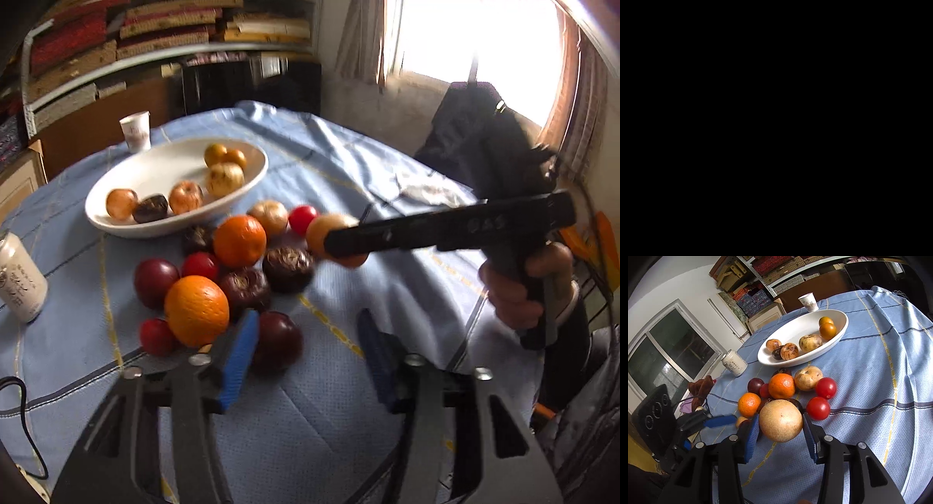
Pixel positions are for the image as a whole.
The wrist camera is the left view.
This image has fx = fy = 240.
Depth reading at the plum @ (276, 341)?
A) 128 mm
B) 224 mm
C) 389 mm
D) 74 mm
A) 128 mm
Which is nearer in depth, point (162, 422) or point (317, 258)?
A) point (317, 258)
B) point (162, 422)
B) point (162, 422)
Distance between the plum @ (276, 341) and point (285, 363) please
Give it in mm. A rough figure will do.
14 mm
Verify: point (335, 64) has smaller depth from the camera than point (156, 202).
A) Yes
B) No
B) No
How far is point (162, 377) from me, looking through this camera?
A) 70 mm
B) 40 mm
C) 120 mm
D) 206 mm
A) 70 mm
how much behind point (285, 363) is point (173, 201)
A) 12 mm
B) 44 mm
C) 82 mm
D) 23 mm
C) 82 mm
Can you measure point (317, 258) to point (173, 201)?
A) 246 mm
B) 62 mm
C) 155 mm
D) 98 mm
C) 155 mm
